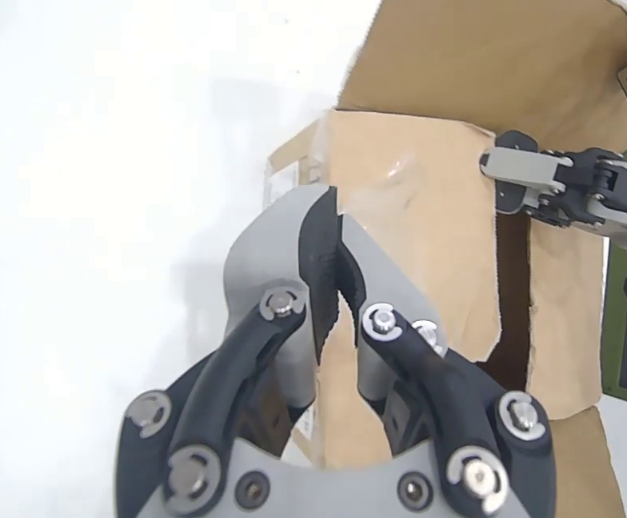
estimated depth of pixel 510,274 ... 32.9 cm
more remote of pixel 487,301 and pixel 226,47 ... pixel 226,47
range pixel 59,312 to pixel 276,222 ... 30.3 cm
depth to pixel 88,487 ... 34.6 cm
